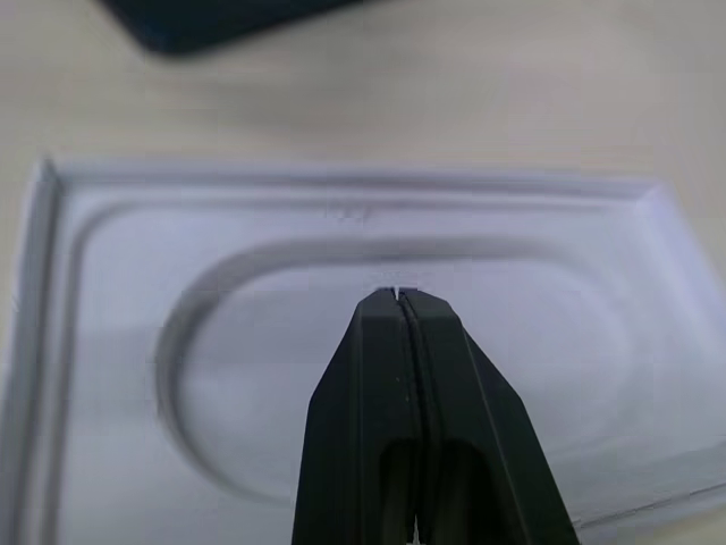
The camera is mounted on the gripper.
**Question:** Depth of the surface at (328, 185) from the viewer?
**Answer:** 4.8 in

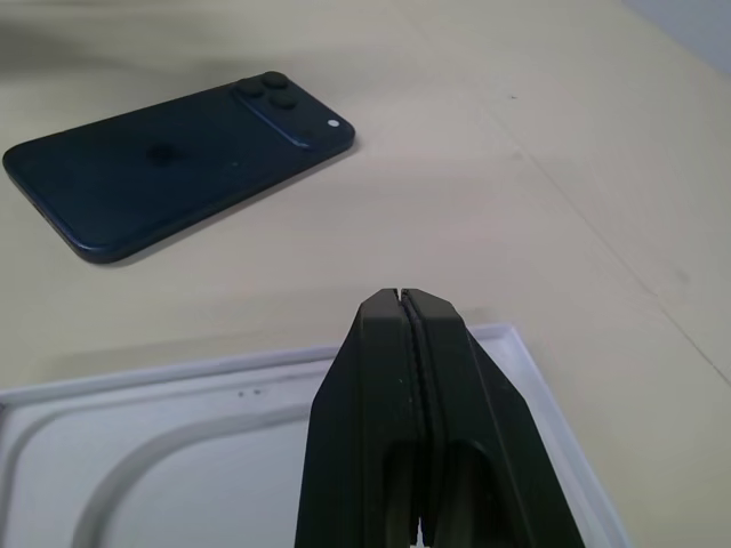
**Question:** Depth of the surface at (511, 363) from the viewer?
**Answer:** 7.0 in

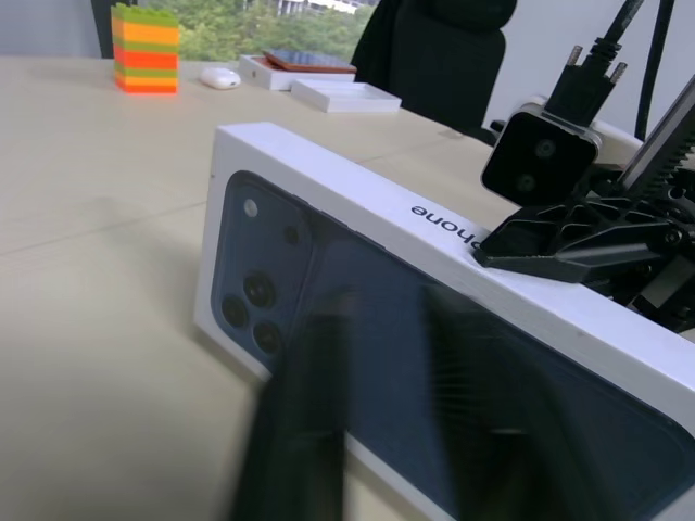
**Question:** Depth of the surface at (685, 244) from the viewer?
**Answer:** 5.1 in

